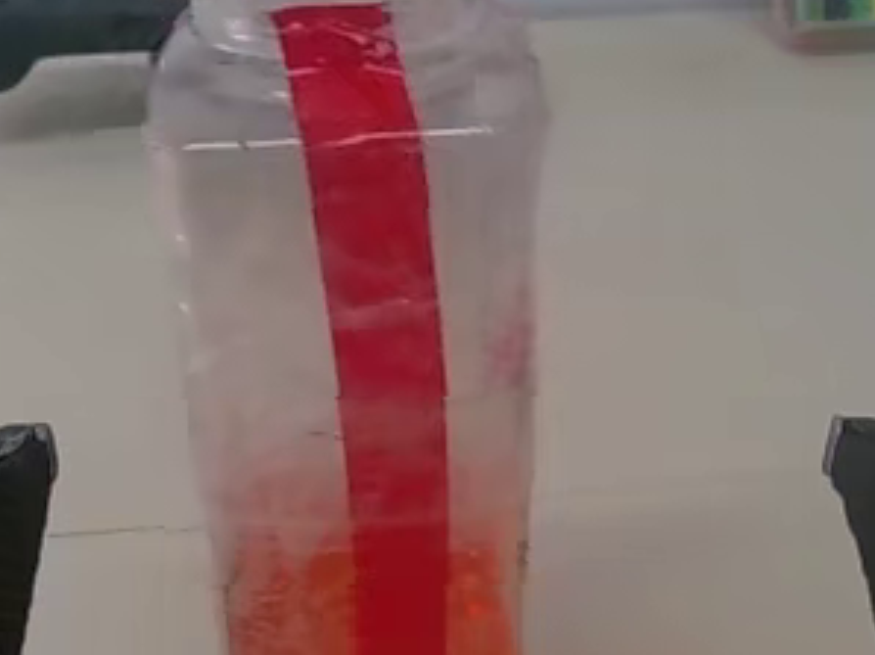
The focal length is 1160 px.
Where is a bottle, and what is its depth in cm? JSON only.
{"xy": [347, 113], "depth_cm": 11.6}
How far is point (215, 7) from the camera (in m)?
0.122
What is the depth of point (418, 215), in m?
0.120
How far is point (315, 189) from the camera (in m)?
0.117
